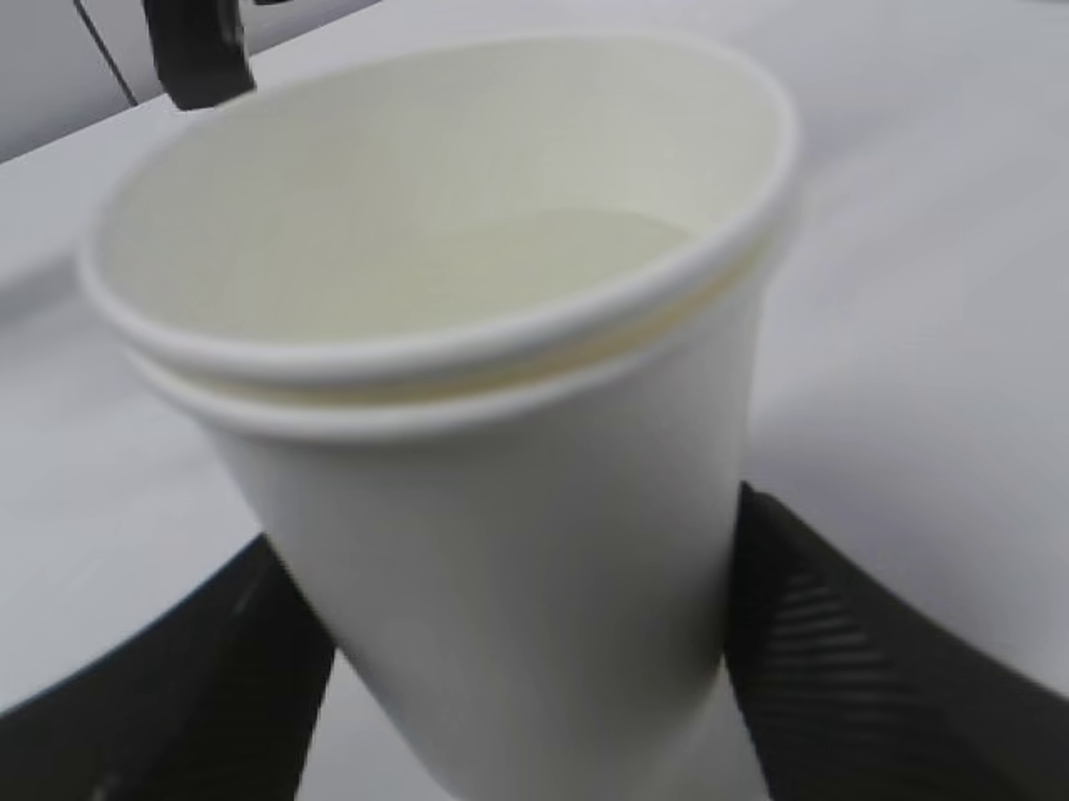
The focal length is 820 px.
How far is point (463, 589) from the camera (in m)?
0.079
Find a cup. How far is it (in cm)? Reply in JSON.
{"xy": [485, 454], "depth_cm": 6.5}
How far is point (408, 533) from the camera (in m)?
0.072
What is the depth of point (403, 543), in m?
0.074
